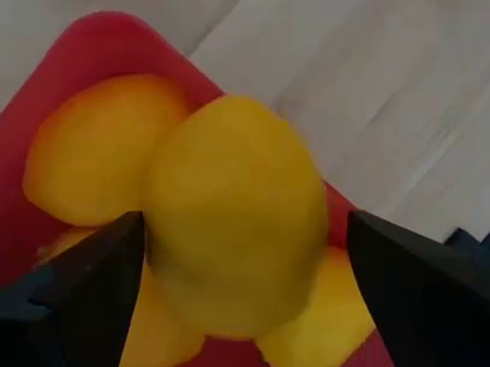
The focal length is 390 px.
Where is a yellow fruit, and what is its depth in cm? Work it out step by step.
Location: (233, 184)
Edge pixels: (235, 97), (235, 337)
Apparent size = 337 − 97 = 240 px
Actual size ≈ 6.7 cm
Depth = focal length × actual size ÷ apparent size = 390 × 6.7 ÷ 240 = 10.9 cm
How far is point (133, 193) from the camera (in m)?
0.15
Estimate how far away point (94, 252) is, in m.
0.08
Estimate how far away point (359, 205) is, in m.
0.22
